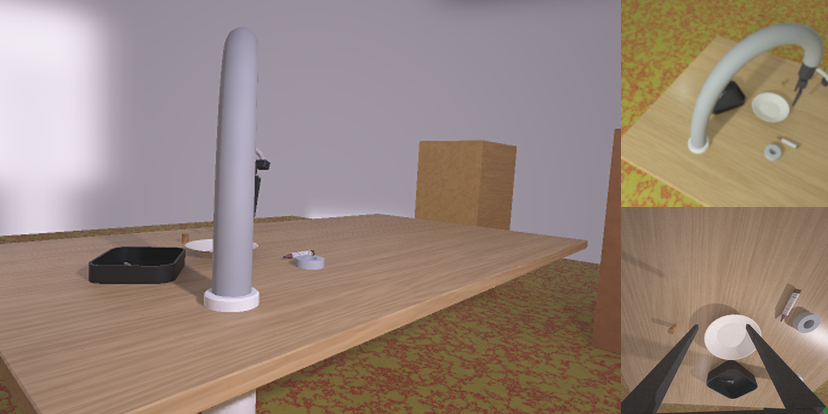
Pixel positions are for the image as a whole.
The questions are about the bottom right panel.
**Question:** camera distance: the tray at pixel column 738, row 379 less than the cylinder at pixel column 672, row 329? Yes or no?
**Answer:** no

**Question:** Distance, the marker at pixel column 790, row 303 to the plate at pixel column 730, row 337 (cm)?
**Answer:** 20.7 cm

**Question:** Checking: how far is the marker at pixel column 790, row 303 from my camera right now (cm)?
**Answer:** 21.8 cm

